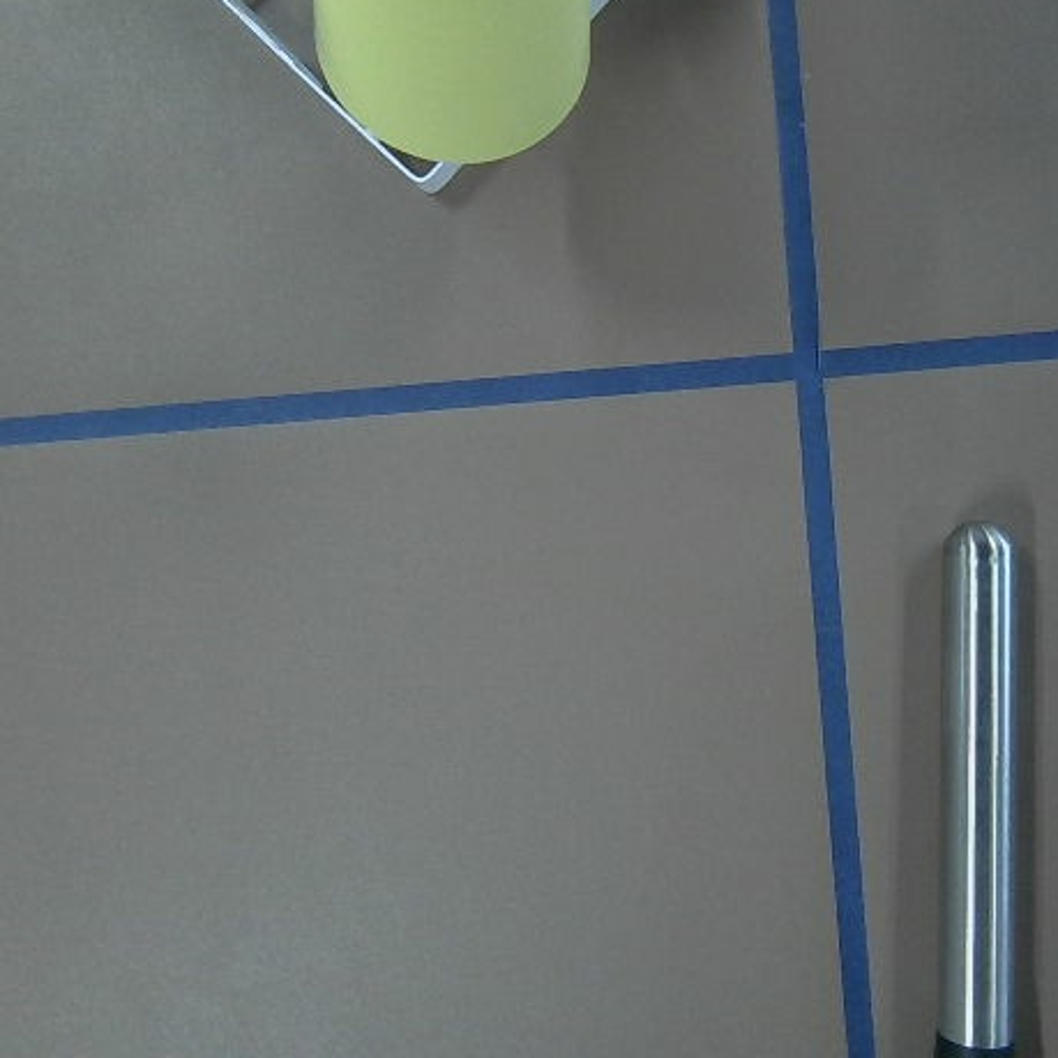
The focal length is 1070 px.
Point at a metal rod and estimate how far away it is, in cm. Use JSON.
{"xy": [978, 711], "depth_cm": 36.0}
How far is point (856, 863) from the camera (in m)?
0.38
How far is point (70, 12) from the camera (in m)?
0.39
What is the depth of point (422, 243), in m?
0.38
